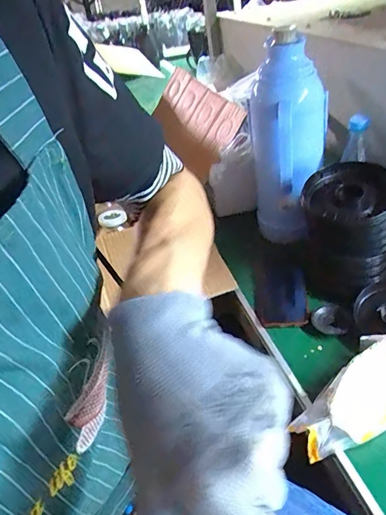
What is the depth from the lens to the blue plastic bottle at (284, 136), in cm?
70.8
